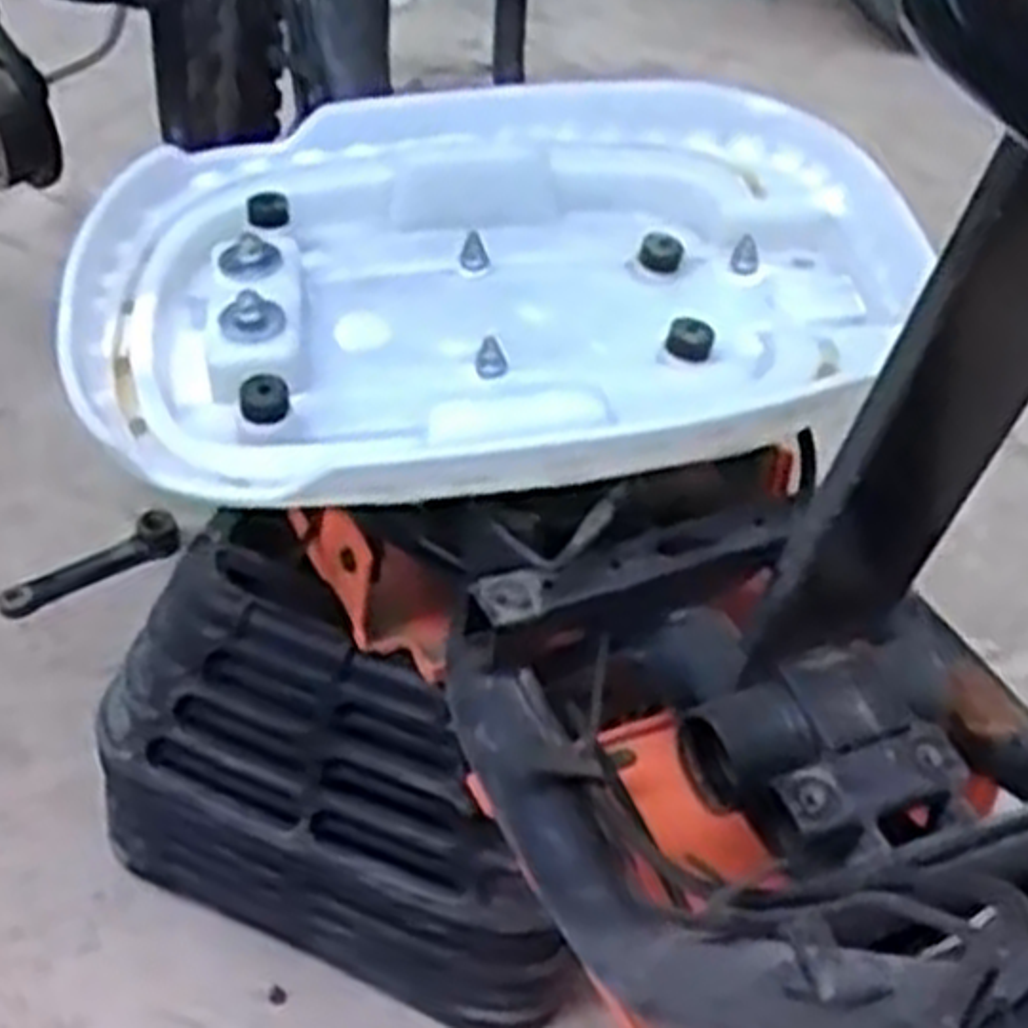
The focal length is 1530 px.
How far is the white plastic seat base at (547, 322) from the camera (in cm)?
67.1
